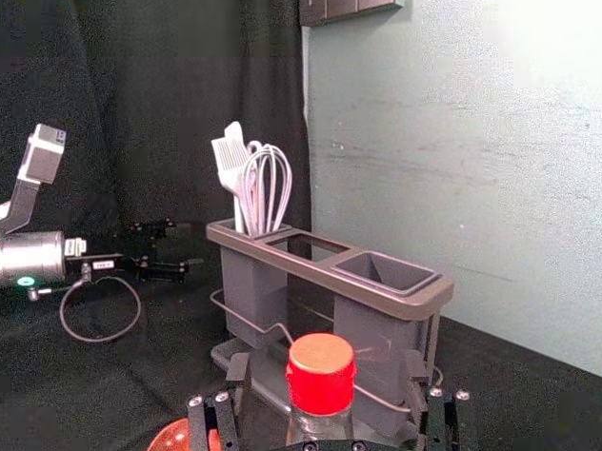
- viewer distance to the point at (439, 306): 24.3 cm
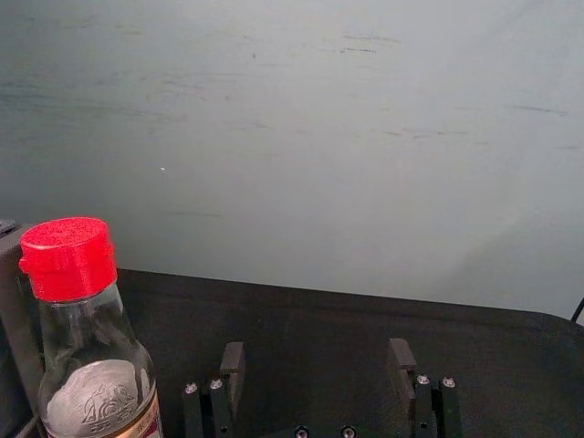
- viewer distance to the point at (224, 166): 67.0 cm
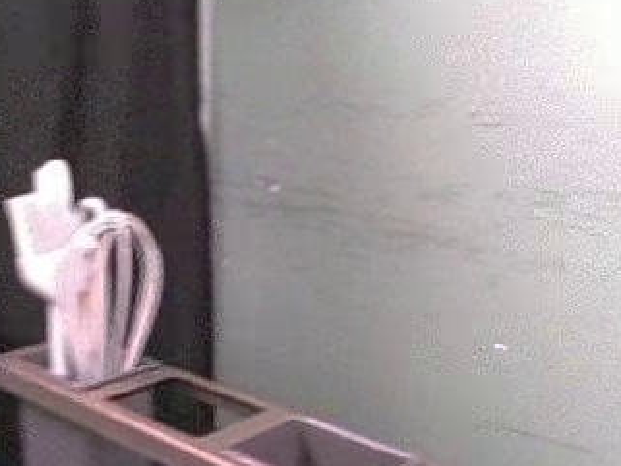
- viewer distance to the point at (414, 300): 88.1 cm
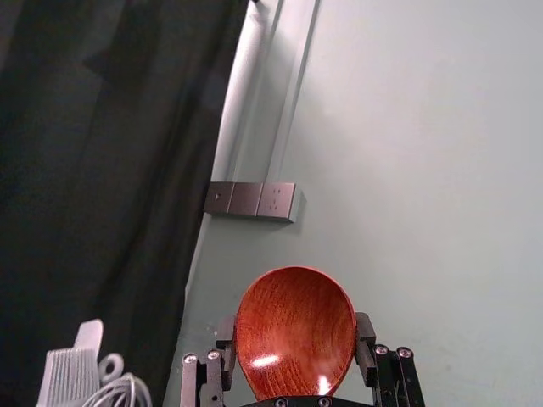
- viewer distance to the point at (282, 23): 103.5 cm
